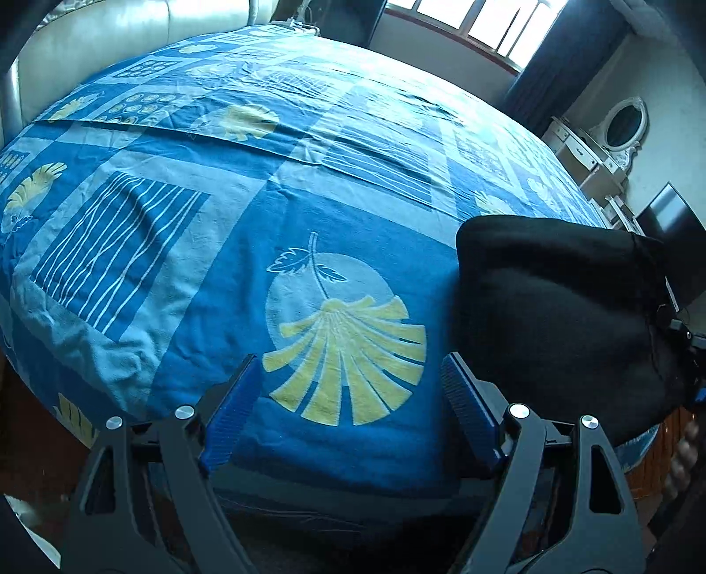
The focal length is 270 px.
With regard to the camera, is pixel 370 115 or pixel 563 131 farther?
pixel 563 131

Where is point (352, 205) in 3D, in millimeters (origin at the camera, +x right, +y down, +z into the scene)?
(0, -81, 268)

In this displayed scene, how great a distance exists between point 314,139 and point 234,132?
0.108 metres

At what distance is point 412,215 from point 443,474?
0.253 metres

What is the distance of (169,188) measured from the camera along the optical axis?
0.210m

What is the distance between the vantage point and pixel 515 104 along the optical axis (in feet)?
6.579

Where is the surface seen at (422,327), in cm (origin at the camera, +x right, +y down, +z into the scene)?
(5.7, 3.4, 21.5)

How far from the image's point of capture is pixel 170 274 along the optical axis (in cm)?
17.1

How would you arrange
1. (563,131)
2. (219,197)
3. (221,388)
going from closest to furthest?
(221,388) → (219,197) → (563,131)

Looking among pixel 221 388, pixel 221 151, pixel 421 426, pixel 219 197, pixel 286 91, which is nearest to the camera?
pixel 221 388

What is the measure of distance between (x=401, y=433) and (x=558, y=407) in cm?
10.6

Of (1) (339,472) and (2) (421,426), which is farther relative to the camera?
(2) (421,426)

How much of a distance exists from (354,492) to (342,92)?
634 millimetres

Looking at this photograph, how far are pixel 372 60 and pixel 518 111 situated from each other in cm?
228.5

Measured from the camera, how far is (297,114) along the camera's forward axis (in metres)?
0.360

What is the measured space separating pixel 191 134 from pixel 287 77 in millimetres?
334

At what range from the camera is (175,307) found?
160mm

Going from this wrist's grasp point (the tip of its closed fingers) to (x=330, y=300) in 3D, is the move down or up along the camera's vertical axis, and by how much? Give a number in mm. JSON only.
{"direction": "up", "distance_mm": 24}

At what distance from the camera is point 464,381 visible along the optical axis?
9.6 cm

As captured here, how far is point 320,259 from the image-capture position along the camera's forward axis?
0.723ft

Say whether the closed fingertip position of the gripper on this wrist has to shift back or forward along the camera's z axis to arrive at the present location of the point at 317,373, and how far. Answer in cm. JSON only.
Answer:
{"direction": "forward", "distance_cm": 3.7}

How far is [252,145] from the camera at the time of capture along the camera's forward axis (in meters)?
0.284

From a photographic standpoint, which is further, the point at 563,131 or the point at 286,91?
the point at 563,131

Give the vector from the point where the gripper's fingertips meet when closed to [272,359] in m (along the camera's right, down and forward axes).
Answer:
(-0.051, 0.012, 0.032)

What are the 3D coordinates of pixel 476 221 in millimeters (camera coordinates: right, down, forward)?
(123, -63, 246)

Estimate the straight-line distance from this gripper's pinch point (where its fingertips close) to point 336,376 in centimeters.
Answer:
4.8

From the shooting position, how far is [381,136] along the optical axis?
15.26 inches
